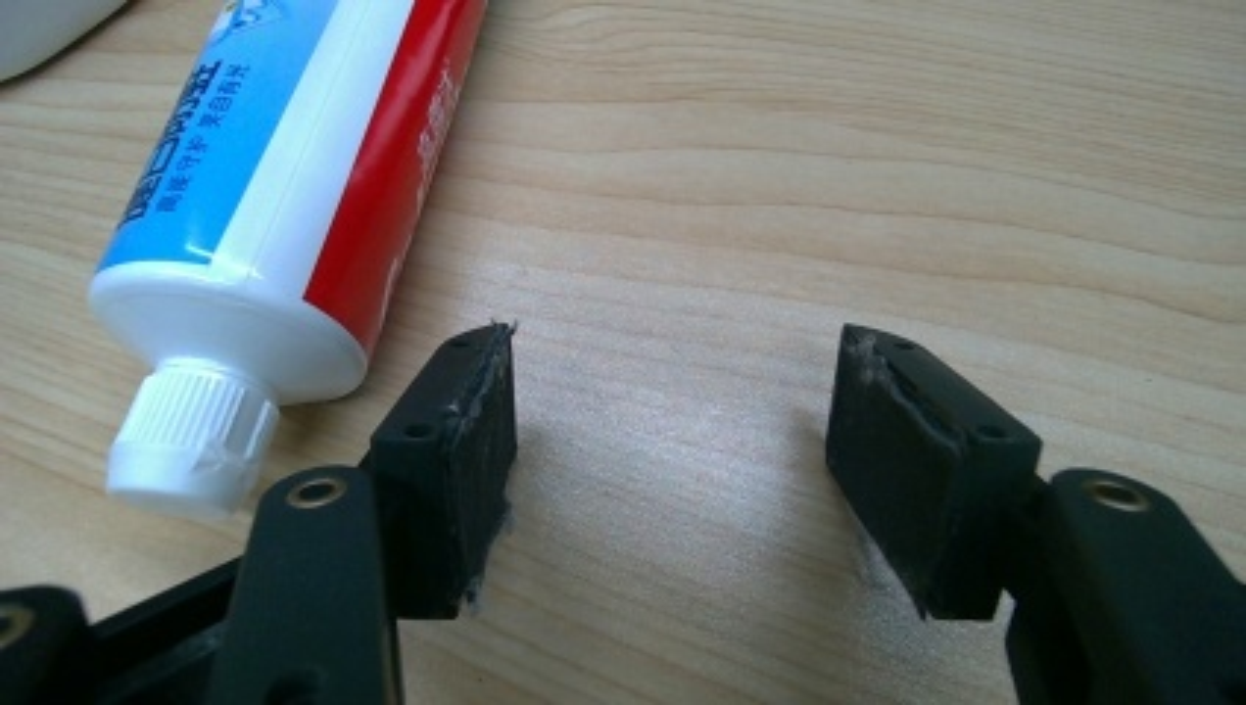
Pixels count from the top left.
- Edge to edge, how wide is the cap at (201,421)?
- 1.7cm
